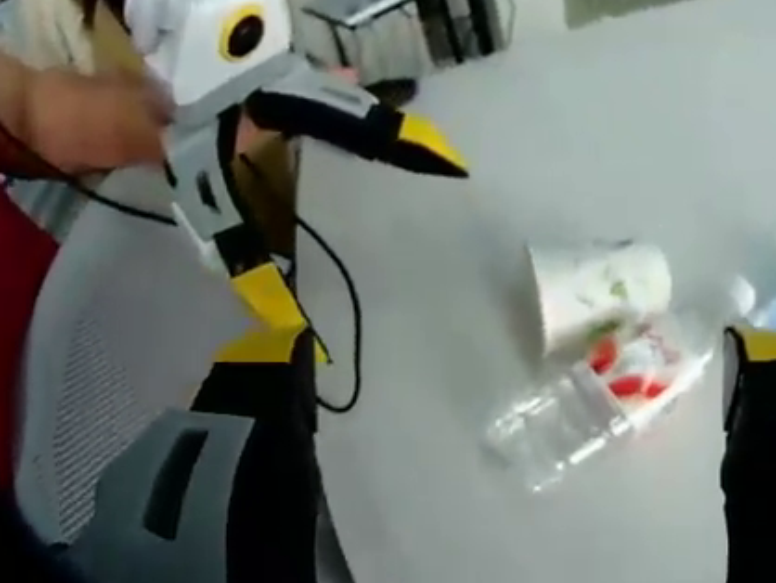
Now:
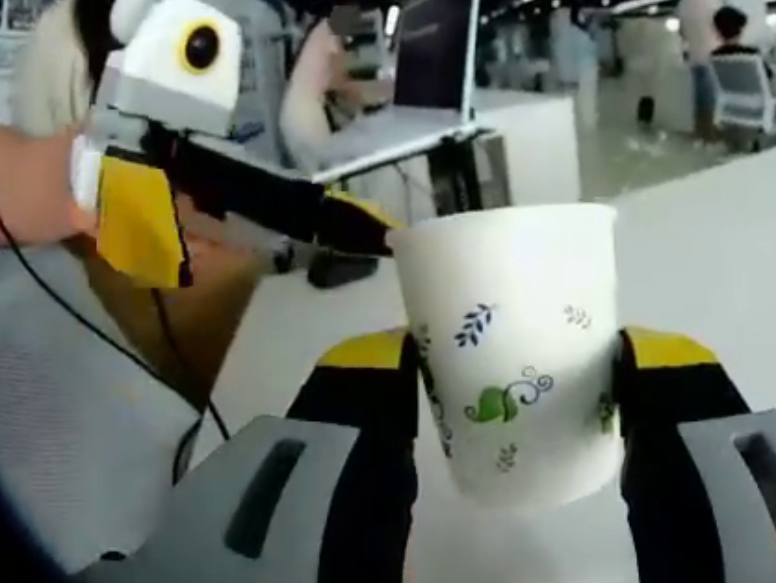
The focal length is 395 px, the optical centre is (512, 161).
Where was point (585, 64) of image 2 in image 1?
out of view
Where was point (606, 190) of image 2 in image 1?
[589, 17]
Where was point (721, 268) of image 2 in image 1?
[718, 78]
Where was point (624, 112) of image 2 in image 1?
out of view
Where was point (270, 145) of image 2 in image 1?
hidden
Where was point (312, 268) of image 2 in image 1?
hidden
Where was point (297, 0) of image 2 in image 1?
out of view
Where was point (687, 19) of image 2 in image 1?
out of view
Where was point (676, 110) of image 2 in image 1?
out of view
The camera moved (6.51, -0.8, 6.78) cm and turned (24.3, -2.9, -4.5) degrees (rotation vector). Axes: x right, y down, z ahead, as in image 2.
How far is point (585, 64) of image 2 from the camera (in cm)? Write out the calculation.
In image 1: out of view, so can't triangulate
Depth: about 507.4 cm
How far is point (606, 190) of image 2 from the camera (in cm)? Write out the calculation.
In image 1: (589, 17)
Lens distortion: too large to triangulate
Depth: about 298.1 cm
